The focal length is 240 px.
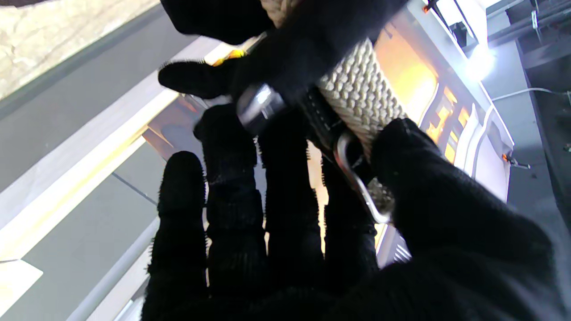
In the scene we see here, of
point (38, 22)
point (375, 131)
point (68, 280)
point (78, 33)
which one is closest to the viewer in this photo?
point (375, 131)

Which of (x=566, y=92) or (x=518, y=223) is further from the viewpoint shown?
(x=566, y=92)

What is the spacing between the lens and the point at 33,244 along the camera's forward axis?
0.932 ft

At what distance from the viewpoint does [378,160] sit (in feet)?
0.28

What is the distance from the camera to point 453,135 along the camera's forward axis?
0.84m

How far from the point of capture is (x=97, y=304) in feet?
0.98

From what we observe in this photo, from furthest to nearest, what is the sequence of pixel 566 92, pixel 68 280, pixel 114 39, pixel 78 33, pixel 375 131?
pixel 566 92 > pixel 114 39 > pixel 78 33 > pixel 68 280 > pixel 375 131

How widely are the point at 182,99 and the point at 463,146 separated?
0.92 meters

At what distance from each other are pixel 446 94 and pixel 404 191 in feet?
3.30

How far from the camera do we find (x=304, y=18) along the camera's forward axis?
0.08 metres

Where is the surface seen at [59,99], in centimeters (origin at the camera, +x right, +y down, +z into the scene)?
(-30.9, -8.4, 33.0)

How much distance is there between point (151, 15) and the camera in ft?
1.36

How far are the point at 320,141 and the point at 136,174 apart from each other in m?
0.34

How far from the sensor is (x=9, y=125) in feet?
0.98

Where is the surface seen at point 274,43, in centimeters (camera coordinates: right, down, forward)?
(-0.3, -3.8, 7.9)

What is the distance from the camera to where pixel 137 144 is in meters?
0.36

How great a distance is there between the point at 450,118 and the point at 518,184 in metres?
1.83

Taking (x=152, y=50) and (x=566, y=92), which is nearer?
(x=152, y=50)

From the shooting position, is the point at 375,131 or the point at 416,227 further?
the point at 375,131

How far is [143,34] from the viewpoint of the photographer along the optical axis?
1.322 ft

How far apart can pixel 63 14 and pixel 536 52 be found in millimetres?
4396

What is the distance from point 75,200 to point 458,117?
108.5cm

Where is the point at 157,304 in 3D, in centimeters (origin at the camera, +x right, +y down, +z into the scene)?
(-4.4, 4.9, 8.2)
